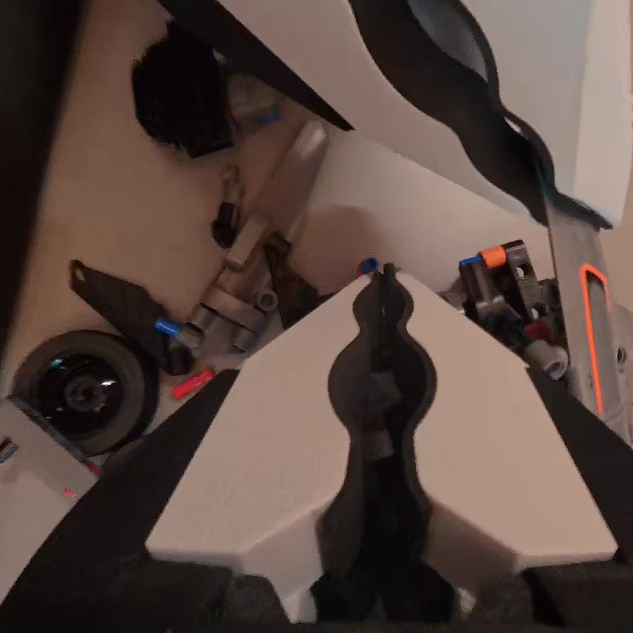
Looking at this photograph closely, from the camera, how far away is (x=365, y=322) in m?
0.114

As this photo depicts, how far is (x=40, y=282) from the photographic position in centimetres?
19.7

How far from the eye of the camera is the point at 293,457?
77 millimetres

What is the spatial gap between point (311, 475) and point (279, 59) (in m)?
0.085

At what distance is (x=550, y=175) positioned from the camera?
0.101m

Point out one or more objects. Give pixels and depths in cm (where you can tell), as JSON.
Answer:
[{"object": "black wheel", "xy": [83, 390], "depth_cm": 18.2}, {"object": "black panel", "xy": [118, 301], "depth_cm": 19.1}, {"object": "red pin", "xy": [192, 384]}]

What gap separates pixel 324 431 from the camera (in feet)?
0.268

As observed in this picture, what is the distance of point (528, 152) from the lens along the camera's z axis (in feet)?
0.363

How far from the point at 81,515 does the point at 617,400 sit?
11.3cm

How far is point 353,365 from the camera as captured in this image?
0.331 ft

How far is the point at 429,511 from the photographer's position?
6.8 cm

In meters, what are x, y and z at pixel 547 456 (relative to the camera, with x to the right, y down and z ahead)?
(0.037, 0.022, 0.072)

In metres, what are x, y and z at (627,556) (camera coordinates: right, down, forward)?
(0.040, 0.031, 0.058)
